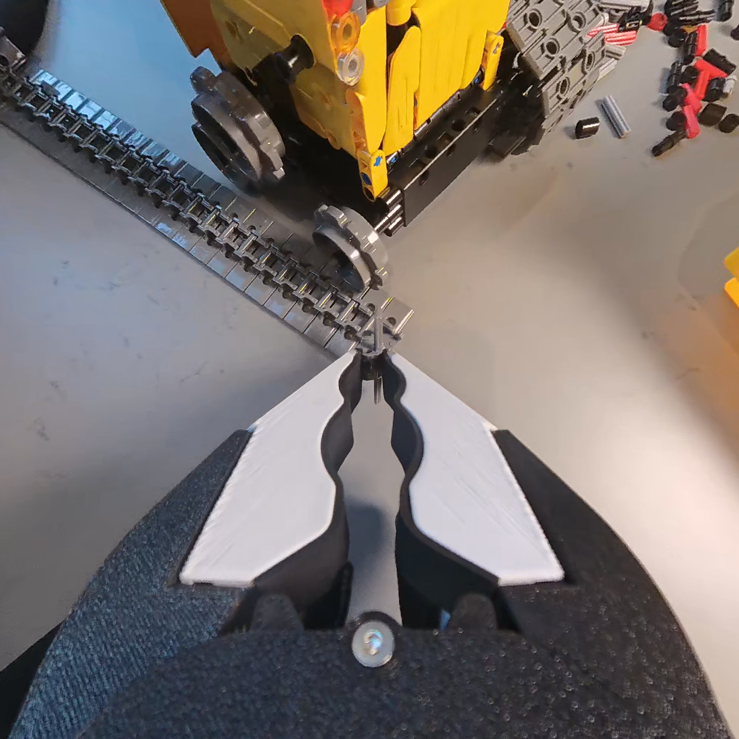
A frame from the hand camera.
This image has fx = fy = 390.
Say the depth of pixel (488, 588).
0.06 m or so.

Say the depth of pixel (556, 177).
0.19 m or so.

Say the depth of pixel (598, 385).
0.16 m or so.

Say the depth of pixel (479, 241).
0.19 m or so.

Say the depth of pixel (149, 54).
0.24 m or so.

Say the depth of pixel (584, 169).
0.19 m or so.

